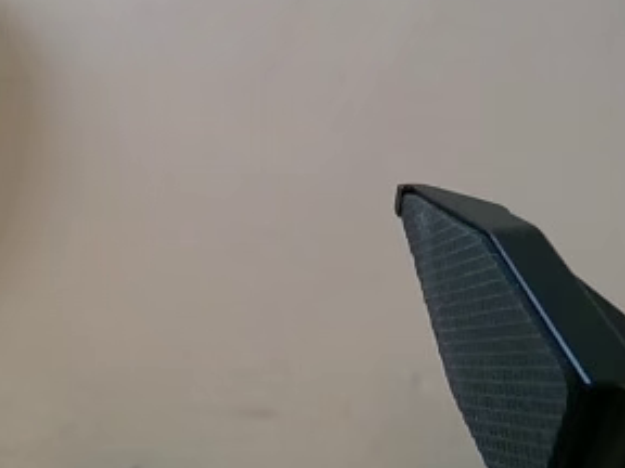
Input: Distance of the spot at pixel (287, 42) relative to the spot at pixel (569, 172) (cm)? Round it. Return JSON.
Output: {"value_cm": 11}
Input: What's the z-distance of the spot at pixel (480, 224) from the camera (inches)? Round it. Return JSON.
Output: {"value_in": 4}
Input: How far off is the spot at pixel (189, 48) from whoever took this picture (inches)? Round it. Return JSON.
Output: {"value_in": 12}
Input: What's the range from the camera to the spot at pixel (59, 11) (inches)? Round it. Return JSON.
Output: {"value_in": 11}
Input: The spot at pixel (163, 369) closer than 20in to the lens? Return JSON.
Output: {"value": true}
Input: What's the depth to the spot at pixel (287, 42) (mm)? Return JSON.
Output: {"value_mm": 306}
